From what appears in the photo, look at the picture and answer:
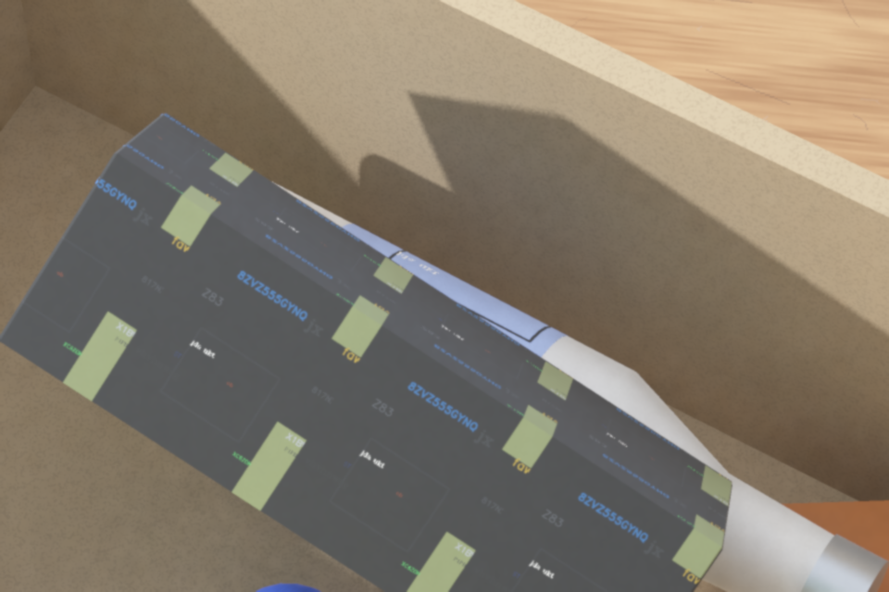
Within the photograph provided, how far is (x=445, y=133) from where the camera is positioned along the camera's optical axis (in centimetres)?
114.0

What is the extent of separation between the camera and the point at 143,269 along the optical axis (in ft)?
3.342

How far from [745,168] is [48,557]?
265mm

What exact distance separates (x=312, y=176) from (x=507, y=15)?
15.1 centimetres

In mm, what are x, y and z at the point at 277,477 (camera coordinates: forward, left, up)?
(1026, 46, -50)

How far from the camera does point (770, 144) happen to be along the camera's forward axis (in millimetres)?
1056

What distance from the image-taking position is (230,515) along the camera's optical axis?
1183mm

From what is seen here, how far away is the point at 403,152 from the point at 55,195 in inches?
5.54

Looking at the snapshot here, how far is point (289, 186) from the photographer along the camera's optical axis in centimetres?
122.3

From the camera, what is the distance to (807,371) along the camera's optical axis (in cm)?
113.7

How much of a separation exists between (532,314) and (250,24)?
13.6 centimetres

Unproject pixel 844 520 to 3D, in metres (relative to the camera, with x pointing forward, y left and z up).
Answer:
(1.129, -0.121, -0.068)

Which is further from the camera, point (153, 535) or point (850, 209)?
point (153, 535)

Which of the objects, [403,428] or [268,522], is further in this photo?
[268,522]

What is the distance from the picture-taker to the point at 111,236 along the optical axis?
1018 millimetres

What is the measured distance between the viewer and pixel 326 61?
3.752 feet

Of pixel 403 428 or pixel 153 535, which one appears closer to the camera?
pixel 403 428

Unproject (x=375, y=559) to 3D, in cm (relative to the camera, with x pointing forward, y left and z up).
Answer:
(102.8, 1.9, -7.2)

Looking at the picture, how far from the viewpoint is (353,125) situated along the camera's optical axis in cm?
116.7

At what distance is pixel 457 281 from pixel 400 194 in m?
0.069

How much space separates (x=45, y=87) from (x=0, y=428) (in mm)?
129
